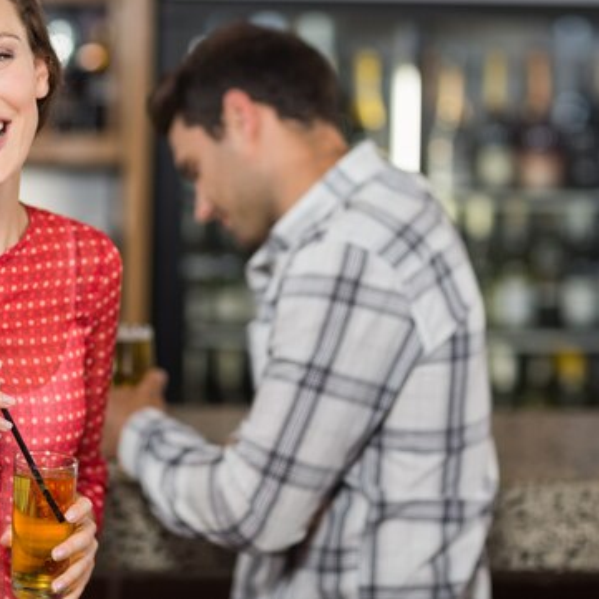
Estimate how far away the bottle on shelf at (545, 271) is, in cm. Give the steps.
Opposite edges: (547, 214), (542, 327)
Physical span ≈ 34.8 cm
Span in the image = sqrt((547 - 542)^2 + (327 - 214)^2) = 113 px
Focal length ≈ 1340 px
Depth = focal length * physical span / span in the image = 1340 * 34.8 / 113 = 412.7 cm
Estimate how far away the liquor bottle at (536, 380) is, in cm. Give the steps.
Opposite edges: (539, 355), (539, 405)
Physical span ≈ 15.8 cm
Span in the image = 405 - 355 = 50 px
Depth = focal length * physical span / span in the image = 1340 * 15.8 / 50 = 423.4 cm
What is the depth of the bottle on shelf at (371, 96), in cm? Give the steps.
Opposite edges: (364, 47), (372, 133)
Physical span ≈ 26.0 cm
Span in the image = sqrt((372 - 364)^2 + (133 - 47)^2) = 86 px
Depth = focal length * physical span / span in the image = 1340 * 26.0 / 86 = 405.1 cm
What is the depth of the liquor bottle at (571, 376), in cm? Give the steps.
Opposite edges: (571, 348), (571, 404)
Physical span ≈ 17.1 cm
Span in the image = 404 - 348 = 56 px
Depth = focal length * physical span / span in the image = 1340 * 17.1 / 56 = 409.2 cm
